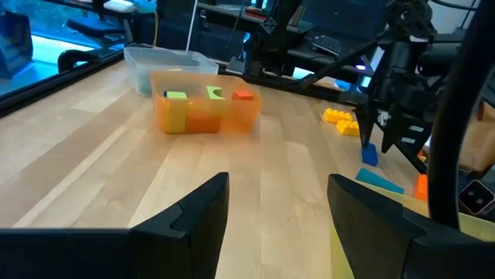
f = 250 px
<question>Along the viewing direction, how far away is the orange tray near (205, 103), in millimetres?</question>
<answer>415 mm.</answer>
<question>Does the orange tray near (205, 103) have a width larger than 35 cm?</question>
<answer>No.</answer>
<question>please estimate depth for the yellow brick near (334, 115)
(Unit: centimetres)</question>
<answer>61.2 cm.</answer>
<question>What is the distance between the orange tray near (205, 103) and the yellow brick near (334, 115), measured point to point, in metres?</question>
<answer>0.343 m.</answer>
